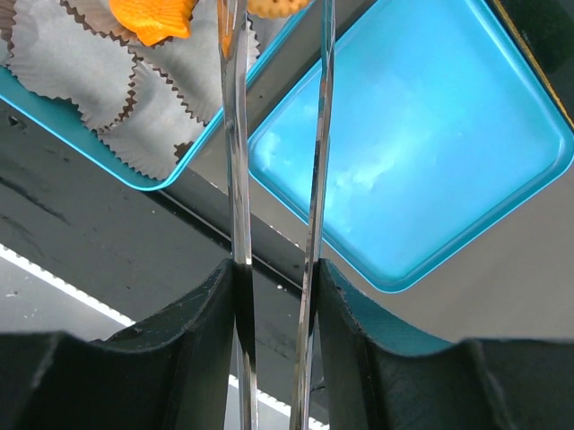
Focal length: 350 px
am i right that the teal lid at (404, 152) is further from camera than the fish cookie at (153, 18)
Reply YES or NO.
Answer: YES
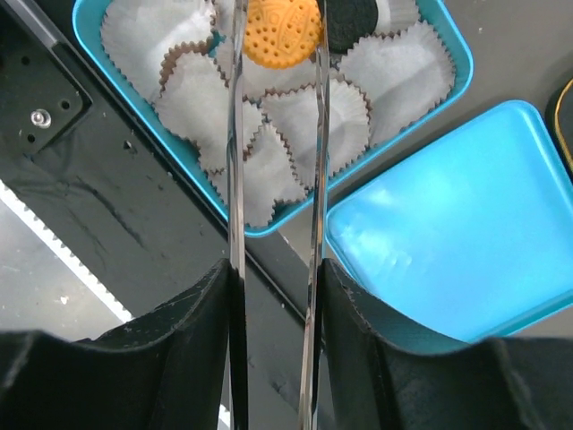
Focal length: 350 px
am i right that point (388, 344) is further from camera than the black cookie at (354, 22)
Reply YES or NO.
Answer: NO
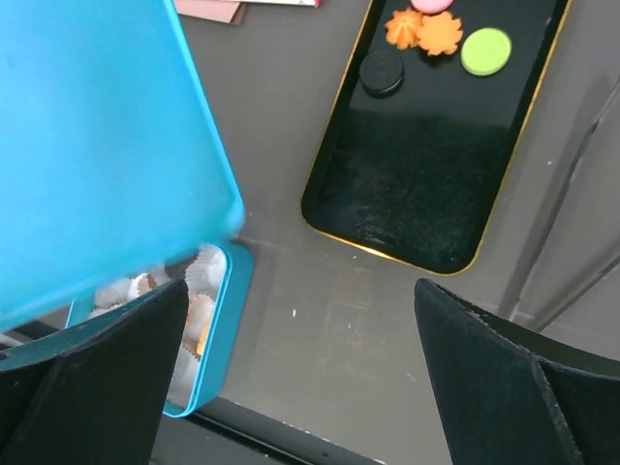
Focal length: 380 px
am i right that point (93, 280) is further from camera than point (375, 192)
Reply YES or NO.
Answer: NO
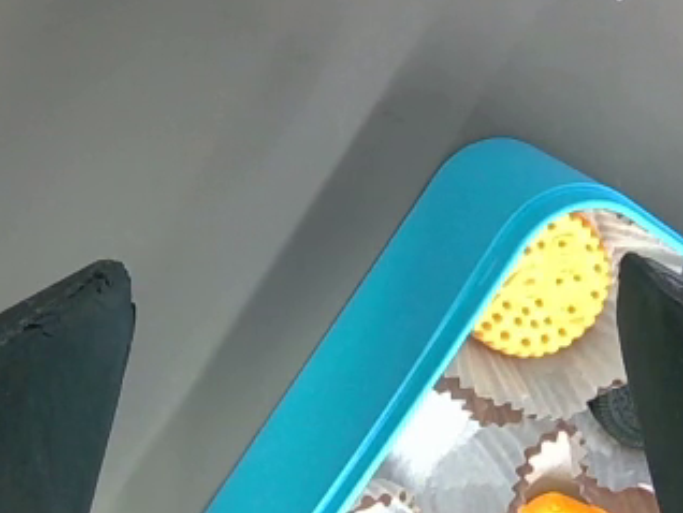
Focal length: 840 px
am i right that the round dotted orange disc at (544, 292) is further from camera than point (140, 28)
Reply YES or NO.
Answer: YES
